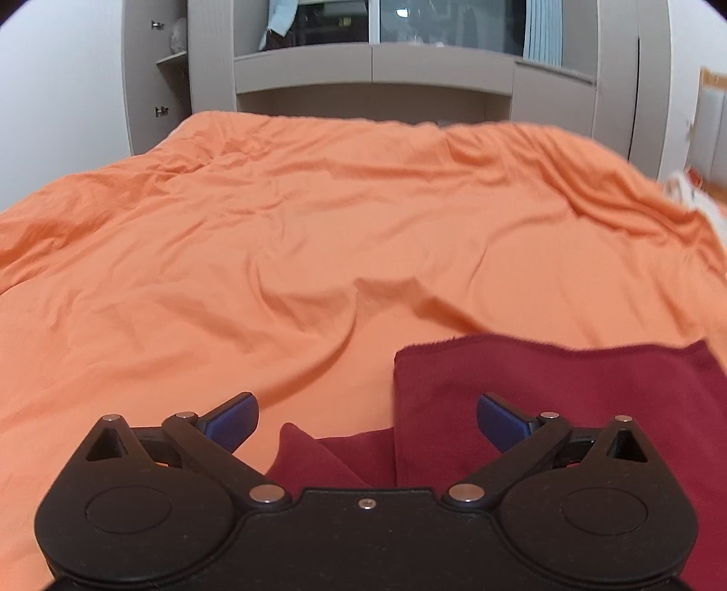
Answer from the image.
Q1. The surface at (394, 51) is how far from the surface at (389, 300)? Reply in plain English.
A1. Best guess: 149.8 cm.

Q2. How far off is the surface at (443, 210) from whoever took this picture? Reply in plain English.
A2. Depth: 53.3 cm.

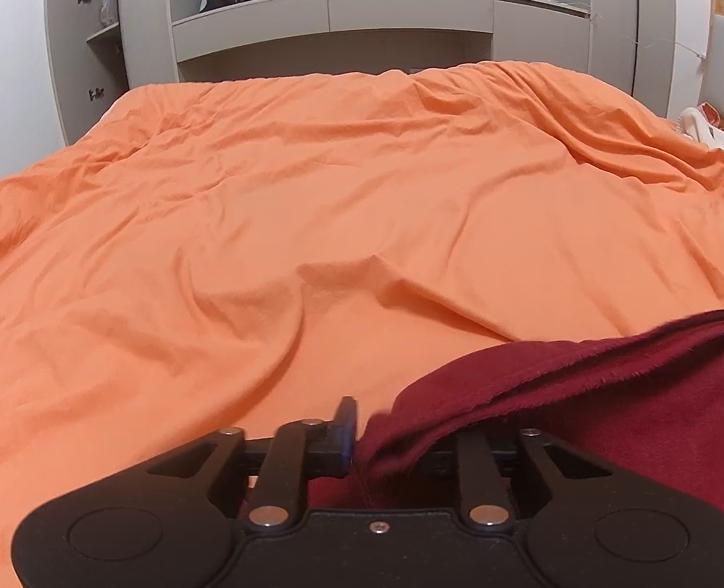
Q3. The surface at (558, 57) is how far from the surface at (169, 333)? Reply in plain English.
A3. Best guess: 177.5 cm.

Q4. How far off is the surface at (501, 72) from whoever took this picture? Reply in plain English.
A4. Depth: 63.5 cm.

